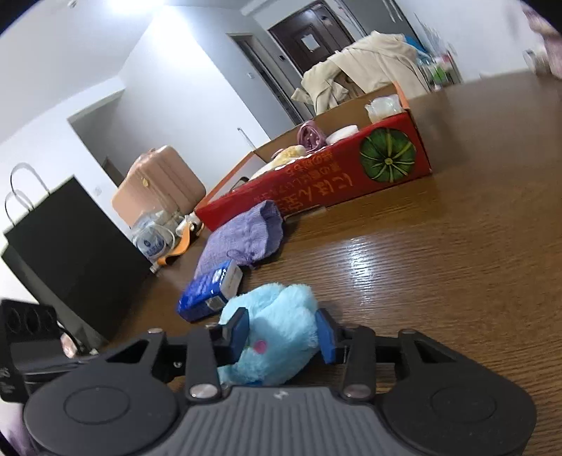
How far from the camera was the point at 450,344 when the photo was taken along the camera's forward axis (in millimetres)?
112

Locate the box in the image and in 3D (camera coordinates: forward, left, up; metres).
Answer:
[351,175], at (0.258, -0.072, 0.081)

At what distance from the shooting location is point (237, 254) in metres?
0.299

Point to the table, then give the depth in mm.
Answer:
(457,253), 150 mm

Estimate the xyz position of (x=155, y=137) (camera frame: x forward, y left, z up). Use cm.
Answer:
(316.4, 183.9, 166.3)

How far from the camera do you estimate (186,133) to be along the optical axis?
299.2 centimetres

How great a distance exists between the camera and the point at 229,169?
3.224 m

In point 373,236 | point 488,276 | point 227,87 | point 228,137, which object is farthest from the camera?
point 228,137

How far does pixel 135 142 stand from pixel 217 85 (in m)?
1.795

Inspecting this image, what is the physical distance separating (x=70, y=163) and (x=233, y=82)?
6.826 ft

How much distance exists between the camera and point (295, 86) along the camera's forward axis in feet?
12.323

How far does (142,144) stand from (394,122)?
13.589ft

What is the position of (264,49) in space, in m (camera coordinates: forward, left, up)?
(3.225, 0.299, 3.266)

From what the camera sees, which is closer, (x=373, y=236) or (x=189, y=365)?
(x=189, y=365)

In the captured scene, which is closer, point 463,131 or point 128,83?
point 463,131

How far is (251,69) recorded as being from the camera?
2813 millimetres

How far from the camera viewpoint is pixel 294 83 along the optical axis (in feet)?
12.299

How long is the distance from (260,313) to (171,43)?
11.171 feet

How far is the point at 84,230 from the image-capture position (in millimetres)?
467
